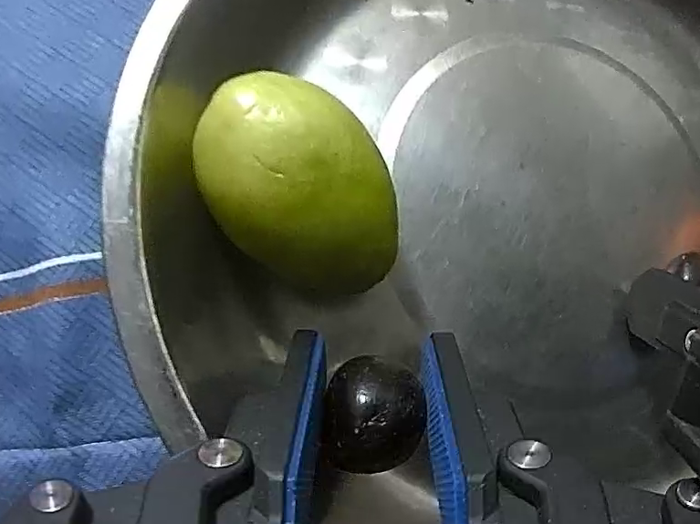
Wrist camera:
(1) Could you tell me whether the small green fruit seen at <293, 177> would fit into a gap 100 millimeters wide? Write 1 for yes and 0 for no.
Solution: 1
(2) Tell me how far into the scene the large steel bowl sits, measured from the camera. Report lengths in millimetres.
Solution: 163 millimeters
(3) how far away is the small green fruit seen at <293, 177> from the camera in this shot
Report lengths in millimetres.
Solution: 105 millimeters
